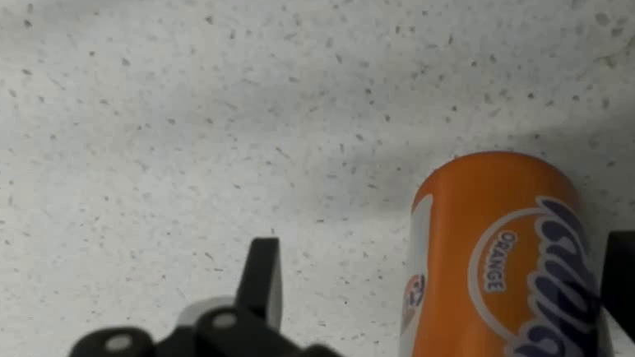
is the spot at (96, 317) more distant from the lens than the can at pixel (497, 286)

Yes.

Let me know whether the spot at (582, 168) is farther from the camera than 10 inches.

No.

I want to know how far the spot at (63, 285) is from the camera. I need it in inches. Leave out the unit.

10.8

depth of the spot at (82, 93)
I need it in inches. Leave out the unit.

7.9

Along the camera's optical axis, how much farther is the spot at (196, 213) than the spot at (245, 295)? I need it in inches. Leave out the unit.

3.9

